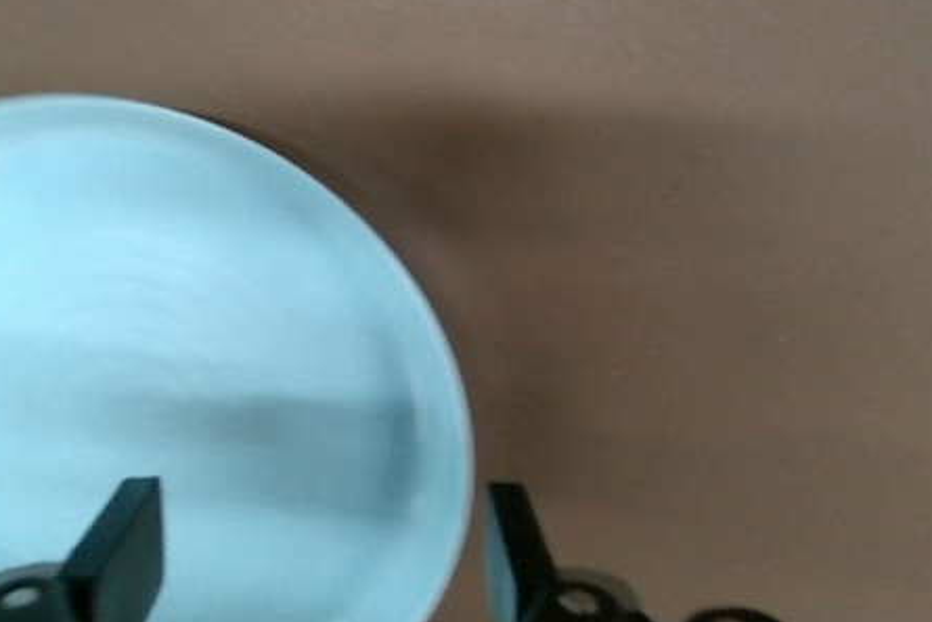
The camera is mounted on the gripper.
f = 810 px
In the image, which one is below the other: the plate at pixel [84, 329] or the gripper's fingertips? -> The gripper's fingertips
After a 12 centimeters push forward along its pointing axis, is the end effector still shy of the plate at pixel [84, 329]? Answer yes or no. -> No
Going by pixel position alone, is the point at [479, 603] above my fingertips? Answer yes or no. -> No
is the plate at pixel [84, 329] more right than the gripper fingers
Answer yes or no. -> No
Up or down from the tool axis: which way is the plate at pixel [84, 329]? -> Up
